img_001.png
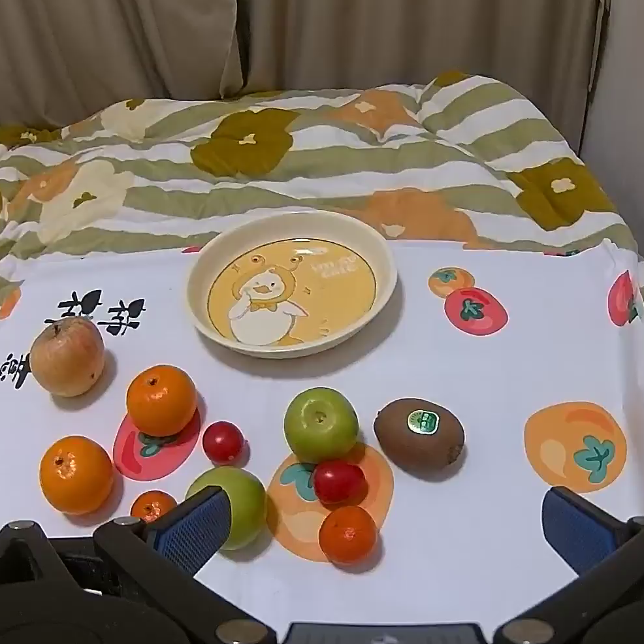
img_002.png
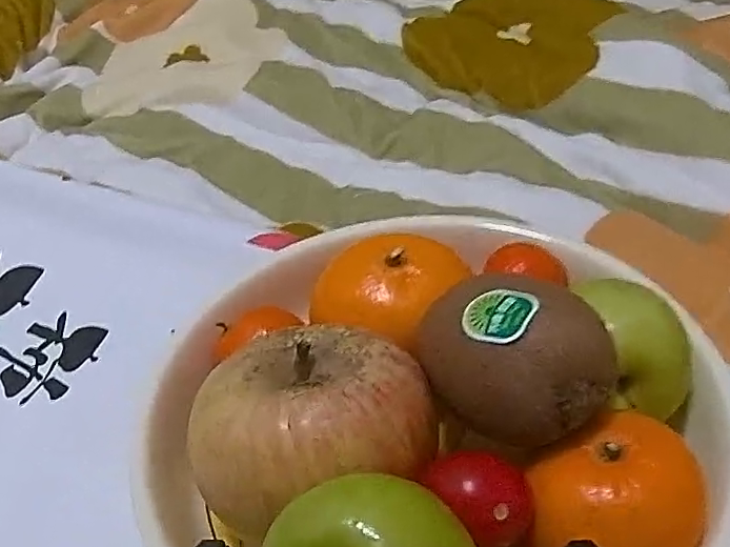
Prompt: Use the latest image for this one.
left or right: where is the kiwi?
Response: right

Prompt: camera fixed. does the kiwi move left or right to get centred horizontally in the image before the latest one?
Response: left

